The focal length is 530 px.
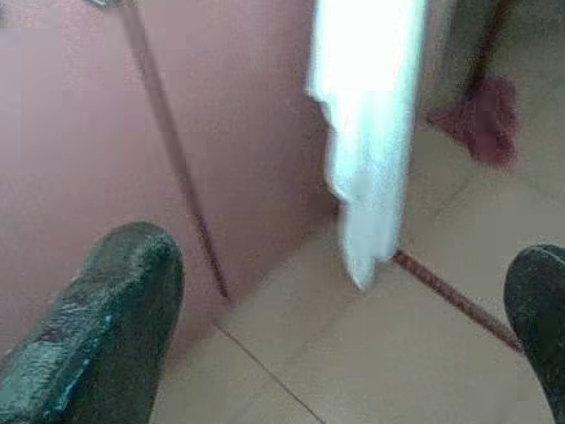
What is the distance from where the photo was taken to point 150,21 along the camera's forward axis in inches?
16.37

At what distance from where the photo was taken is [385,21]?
486mm

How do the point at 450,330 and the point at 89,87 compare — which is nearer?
the point at 89,87

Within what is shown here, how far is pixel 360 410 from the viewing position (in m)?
0.774

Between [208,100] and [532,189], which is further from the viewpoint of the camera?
[532,189]

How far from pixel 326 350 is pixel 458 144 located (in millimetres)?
491

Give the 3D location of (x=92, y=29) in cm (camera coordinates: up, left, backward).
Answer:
(13.0, 13.5, -38.4)

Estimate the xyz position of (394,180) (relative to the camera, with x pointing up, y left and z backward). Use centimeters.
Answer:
(4.2, -15.0, -68.9)

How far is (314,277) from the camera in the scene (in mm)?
887

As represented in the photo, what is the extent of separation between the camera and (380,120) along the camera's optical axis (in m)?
0.580

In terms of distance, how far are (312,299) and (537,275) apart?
78.9 centimetres

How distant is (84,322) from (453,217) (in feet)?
3.026

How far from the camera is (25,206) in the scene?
44.2cm

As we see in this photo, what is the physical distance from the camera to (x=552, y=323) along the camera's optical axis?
0.083 meters

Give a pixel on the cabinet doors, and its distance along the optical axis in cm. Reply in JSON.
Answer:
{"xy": [53, 144], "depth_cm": 42.4}

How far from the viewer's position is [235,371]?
2.673ft

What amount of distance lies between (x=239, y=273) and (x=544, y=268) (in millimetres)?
758

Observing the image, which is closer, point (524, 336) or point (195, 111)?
point (524, 336)
